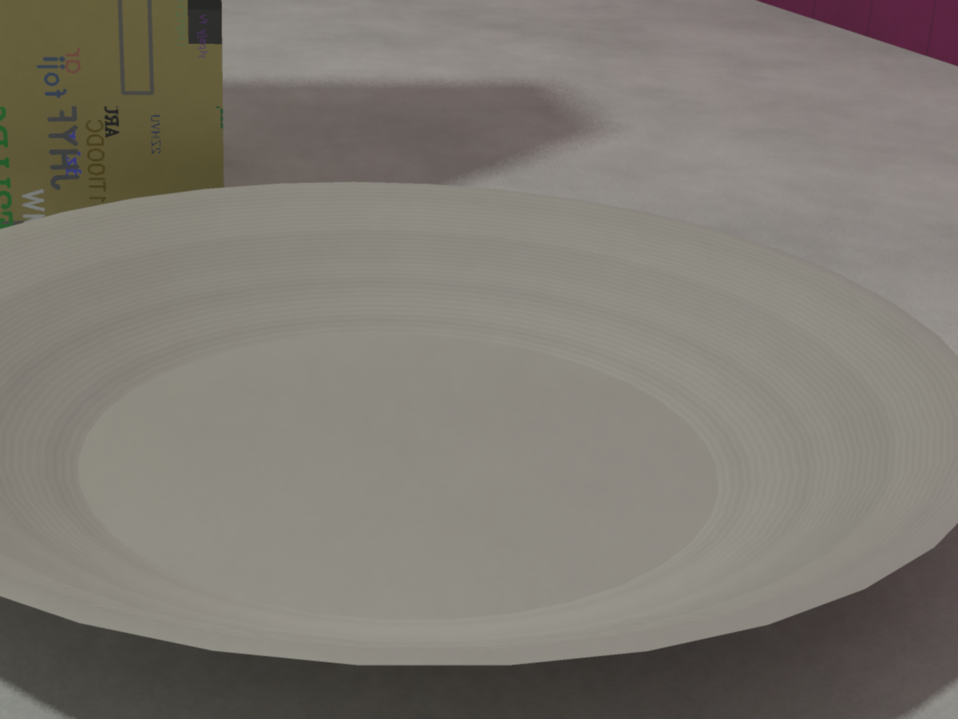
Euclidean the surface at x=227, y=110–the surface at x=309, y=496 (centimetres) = 26.9
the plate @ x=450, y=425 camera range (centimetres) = 28.1
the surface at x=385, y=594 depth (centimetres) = 22.7
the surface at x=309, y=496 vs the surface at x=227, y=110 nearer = surface at x=309, y=496
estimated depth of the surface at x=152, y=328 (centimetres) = 30.4
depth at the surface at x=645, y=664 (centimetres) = 22.1
